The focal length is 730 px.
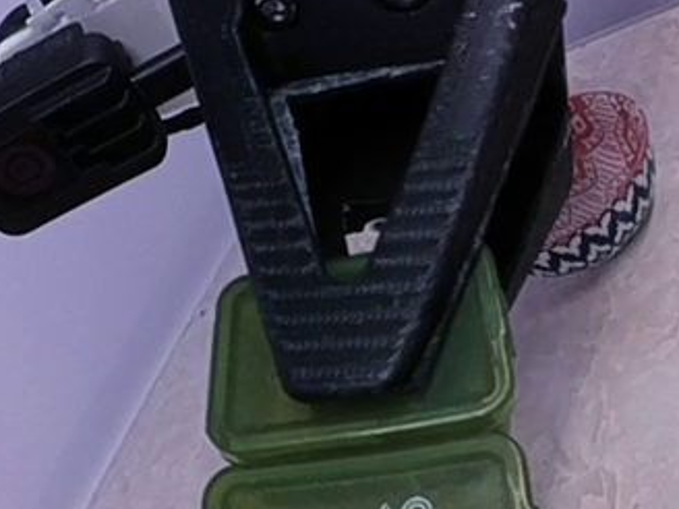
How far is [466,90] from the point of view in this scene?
9.8cm

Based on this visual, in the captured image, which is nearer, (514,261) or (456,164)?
(456,164)

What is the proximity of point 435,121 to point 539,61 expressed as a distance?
21mm

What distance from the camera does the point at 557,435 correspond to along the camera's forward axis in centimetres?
32.6

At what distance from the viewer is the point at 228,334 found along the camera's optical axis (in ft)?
0.332

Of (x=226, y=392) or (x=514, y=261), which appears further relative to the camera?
(x=514, y=261)

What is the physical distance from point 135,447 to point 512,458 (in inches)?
23.37

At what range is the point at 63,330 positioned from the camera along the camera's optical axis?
0.673m

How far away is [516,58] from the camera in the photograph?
0.098 m

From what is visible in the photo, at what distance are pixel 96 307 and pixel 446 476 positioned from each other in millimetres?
672

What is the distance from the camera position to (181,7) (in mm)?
118

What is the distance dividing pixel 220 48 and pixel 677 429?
0.843 feet

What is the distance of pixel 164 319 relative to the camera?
0.753 metres

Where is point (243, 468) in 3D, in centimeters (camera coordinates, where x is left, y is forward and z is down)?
(1.2, 8.9, 2.7)

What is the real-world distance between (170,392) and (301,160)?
57.2 centimetres

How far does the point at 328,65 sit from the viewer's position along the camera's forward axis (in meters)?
0.121

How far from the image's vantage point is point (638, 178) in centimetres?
32.8

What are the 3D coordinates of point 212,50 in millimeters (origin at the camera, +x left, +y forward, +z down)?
(20, 113, -32)

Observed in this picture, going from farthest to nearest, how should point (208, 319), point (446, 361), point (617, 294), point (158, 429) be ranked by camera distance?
point (208, 319)
point (158, 429)
point (617, 294)
point (446, 361)

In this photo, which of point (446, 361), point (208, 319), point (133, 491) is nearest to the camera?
point (446, 361)

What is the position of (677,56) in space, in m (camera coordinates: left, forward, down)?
(-0.230, 0.448, -0.132)

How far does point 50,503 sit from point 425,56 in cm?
64.2

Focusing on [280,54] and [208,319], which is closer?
[280,54]
